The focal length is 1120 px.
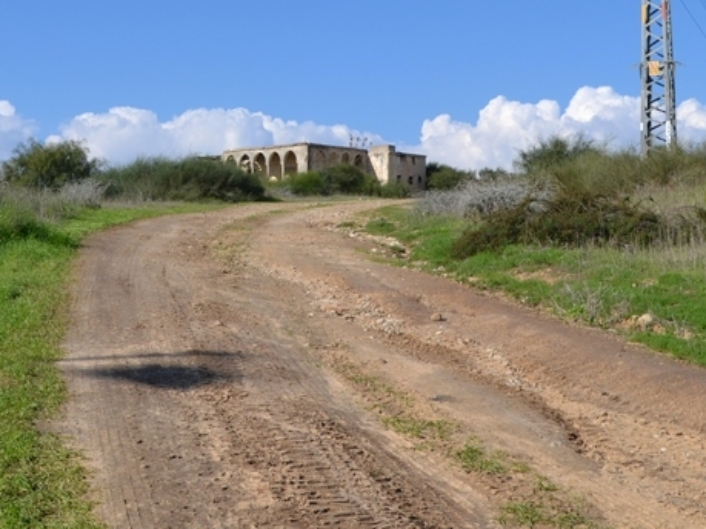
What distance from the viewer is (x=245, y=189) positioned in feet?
147

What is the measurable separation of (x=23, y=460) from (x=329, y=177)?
173 feet

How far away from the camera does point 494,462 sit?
756 cm

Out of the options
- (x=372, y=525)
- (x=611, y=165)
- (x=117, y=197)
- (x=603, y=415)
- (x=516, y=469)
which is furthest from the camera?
(x=117, y=197)

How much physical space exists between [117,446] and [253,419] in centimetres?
112

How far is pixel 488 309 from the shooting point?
520 inches

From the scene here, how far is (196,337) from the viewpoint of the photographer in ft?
37.0

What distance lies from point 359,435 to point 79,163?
38328 mm

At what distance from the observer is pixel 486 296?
14.6 meters

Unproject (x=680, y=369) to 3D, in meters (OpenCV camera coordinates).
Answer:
(2.80, 0.89, 10.01)

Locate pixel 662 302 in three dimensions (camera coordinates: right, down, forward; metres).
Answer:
(3.38, 0.40, 12.71)

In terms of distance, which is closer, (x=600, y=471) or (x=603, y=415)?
(x=600, y=471)

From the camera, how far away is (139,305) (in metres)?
13.2

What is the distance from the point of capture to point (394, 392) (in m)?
9.40

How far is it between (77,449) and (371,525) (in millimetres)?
2304

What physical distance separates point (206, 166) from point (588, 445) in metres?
36.0

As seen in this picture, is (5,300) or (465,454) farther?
(5,300)

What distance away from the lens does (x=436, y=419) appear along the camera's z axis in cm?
861

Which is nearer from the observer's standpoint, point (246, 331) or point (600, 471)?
point (600, 471)

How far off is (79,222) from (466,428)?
18.5 m

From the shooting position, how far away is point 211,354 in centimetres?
1047

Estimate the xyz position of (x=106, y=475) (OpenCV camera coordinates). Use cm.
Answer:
(-151, 129, 689)

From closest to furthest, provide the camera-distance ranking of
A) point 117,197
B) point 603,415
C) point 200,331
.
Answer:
point 603,415, point 200,331, point 117,197
